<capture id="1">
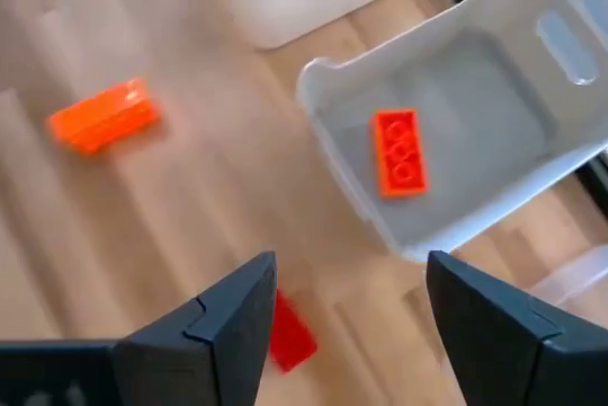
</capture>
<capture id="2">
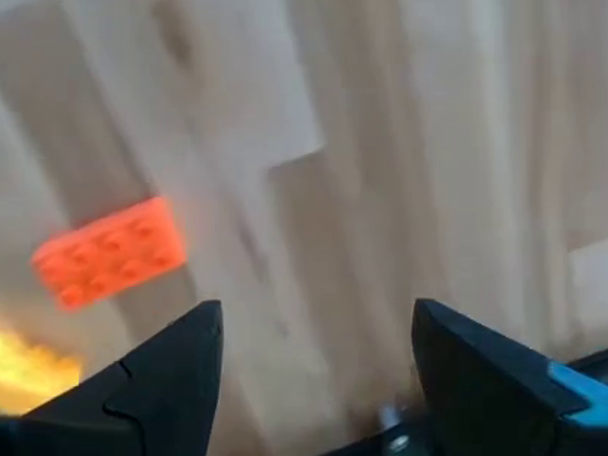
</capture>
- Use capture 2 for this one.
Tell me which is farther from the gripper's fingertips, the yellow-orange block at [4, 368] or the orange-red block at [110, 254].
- the yellow-orange block
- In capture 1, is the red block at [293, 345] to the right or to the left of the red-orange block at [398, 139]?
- left
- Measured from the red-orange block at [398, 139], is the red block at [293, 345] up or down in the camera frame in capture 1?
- down
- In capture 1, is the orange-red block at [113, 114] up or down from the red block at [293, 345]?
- up
